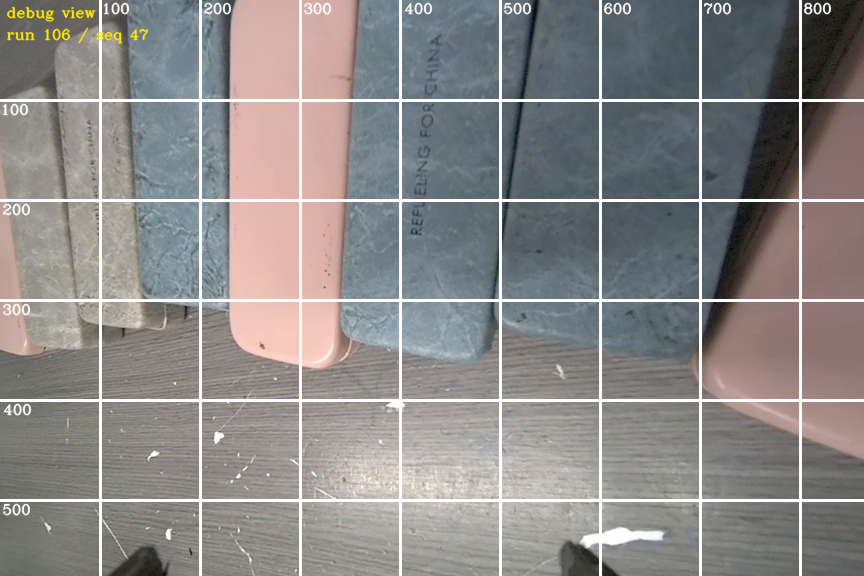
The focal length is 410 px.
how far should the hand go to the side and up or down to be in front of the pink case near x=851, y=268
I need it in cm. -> right: 13 centimeters, up: 5 centimeters
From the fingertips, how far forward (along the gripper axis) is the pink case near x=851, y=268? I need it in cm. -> 5 centimeters
